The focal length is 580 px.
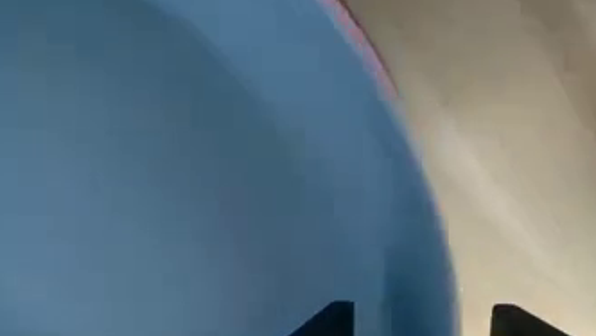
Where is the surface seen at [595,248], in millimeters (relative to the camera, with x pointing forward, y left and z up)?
(189, -103, -28)

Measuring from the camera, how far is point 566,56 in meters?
0.173

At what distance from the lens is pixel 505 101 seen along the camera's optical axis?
181mm

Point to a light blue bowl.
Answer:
[58,169]

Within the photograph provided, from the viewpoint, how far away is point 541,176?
18.6 centimetres

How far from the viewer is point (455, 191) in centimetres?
19.2

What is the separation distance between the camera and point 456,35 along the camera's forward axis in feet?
0.583

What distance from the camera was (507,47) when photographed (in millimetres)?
176

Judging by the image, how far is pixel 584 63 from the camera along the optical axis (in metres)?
0.173

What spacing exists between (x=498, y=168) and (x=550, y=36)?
0.144ft

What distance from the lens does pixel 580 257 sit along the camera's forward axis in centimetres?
19.2

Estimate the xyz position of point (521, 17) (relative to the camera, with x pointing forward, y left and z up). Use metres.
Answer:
(0.172, -0.067, 0.045)
